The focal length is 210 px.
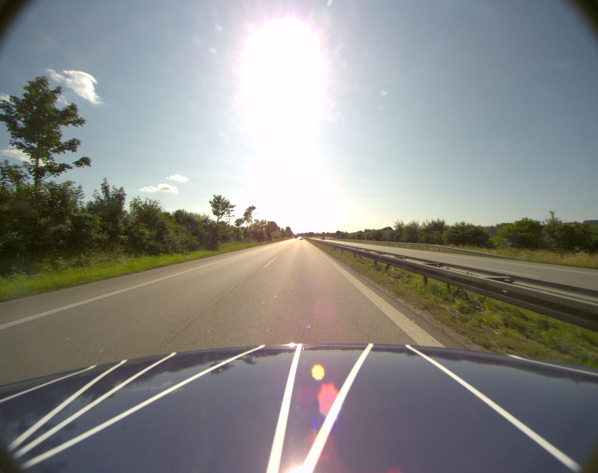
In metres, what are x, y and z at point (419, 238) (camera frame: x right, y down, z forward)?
(25.02, -0.15, 44.15)

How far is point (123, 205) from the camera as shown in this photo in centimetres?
1500

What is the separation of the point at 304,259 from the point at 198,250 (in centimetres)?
1517

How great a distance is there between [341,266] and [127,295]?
888cm

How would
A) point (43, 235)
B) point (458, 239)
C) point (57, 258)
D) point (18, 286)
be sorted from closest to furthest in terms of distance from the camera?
1. point (18, 286)
2. point (43, 235)
3. point (57, 258)
4. point (458, 239)

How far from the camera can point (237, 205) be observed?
35733 mm

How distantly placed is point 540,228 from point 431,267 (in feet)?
75.5

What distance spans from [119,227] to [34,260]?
5.35m

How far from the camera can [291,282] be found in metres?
7.64

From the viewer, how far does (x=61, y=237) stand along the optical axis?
10358 mm

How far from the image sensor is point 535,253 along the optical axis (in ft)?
68.4

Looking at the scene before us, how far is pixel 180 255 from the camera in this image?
20.0m

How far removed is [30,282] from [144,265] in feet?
21.4

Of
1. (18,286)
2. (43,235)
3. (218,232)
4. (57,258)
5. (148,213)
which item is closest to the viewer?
(18,286)

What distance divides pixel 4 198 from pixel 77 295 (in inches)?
283

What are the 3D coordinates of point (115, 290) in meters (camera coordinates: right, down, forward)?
(-6.35, 1.77, 7.23)

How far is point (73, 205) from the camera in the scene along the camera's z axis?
463 inches

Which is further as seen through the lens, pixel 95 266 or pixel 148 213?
pixel 148 213

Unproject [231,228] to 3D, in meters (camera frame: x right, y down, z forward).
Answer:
(-13.14, -1.90, 39.94)

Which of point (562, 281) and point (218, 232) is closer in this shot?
point (562, 281)

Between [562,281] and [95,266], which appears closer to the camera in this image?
[562,281]

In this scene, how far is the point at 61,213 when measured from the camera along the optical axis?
11.3 meters

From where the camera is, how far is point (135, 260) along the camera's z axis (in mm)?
14633
